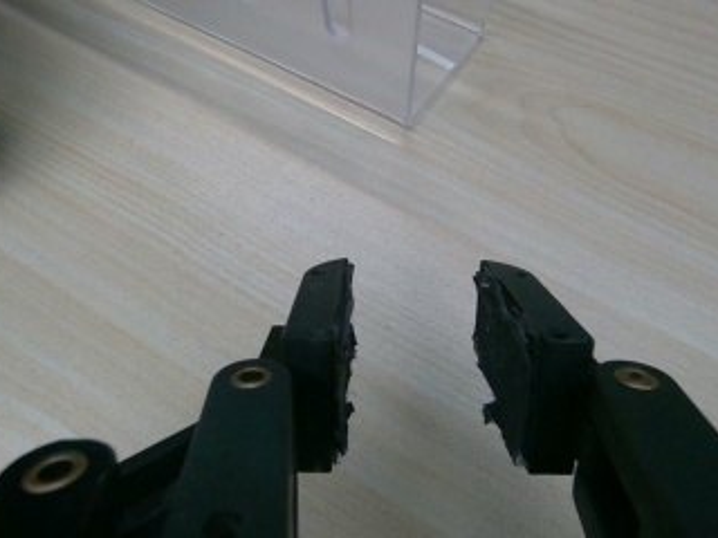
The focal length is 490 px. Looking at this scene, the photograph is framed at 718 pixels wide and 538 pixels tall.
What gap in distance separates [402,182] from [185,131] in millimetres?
83

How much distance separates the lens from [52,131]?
0.595ft

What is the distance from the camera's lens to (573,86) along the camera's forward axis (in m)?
0.191

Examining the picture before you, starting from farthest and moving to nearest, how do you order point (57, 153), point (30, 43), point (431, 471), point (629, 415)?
point (30, 43) → point (57, 153) → point (431, 471) → point (629, 415)

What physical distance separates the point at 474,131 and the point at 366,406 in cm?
10.8

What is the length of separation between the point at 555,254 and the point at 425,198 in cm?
4.7

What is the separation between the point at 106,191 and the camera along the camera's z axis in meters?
0.169

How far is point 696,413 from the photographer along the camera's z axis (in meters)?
0.060

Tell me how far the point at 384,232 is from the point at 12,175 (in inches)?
5.17

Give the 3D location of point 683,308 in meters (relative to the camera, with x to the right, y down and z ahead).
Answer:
(0.100, 0.012, 0.147)

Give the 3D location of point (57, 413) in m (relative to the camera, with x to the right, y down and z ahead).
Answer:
(-0.083, 0.040, 0.135)

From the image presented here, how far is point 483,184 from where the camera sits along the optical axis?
16.9 centimetres

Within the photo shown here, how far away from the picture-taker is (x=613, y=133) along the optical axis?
0.179 m

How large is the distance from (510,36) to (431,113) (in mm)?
57

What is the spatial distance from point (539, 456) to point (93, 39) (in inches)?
8.93

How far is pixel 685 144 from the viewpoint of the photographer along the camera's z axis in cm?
17.7

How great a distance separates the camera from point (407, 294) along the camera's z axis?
150 millimetres

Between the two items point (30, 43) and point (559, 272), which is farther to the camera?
point (30, 43)

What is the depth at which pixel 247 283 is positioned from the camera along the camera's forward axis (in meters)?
0.153

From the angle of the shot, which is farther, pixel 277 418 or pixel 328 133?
pixel 328 133

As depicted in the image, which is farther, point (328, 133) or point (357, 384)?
point (328, 133)

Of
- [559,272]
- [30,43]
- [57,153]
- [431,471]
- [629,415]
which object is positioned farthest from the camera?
[30,43]

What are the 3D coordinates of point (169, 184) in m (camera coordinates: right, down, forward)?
(-0.065, -0.029, 0.170)
